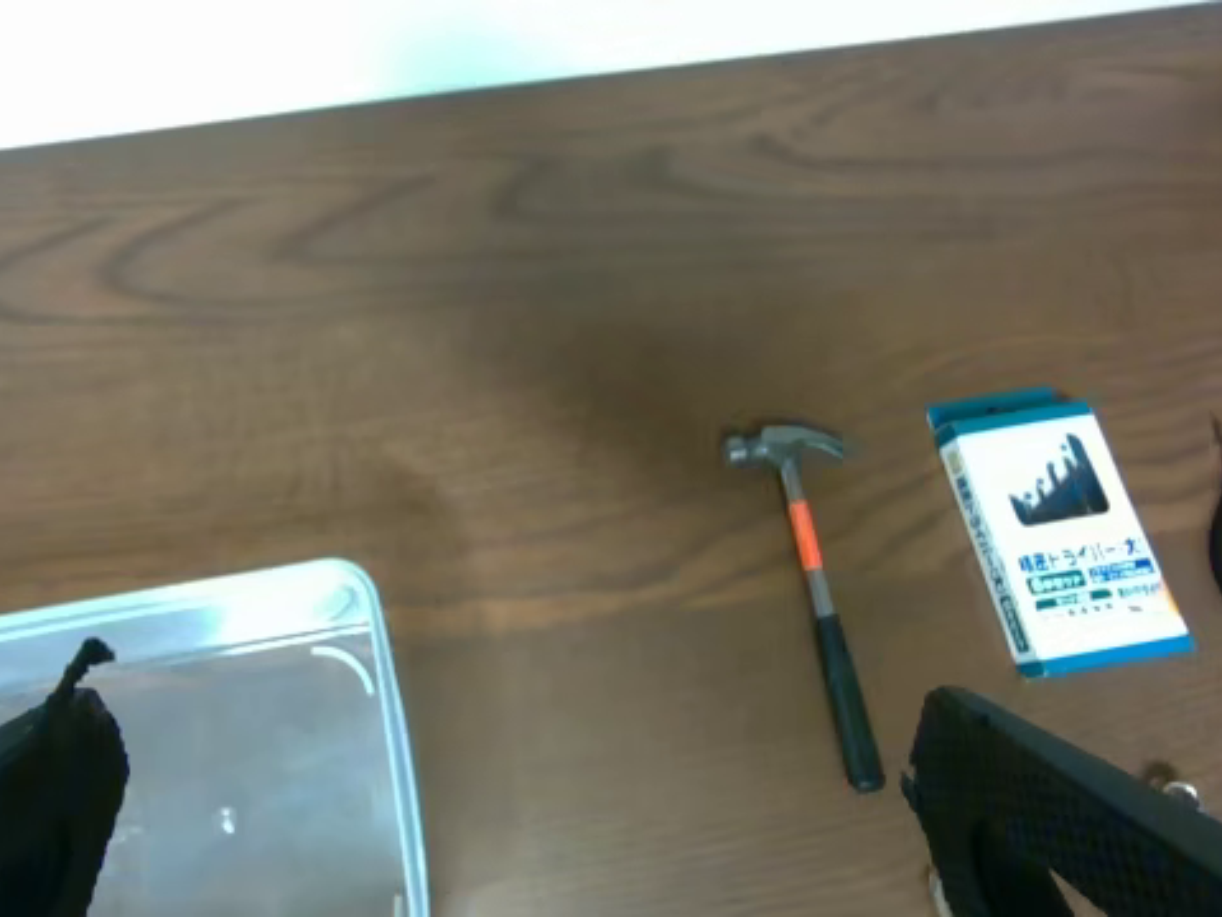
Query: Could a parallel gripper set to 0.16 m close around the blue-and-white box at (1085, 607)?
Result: Yes
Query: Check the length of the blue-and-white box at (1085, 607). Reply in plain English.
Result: Based on the photo, the length of the blue-and-white box at (1085, 607) is estimated at 0.150 m.
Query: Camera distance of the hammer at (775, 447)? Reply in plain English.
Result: The hammer at (775, 447) appears at a camera distance of 0.441 m.
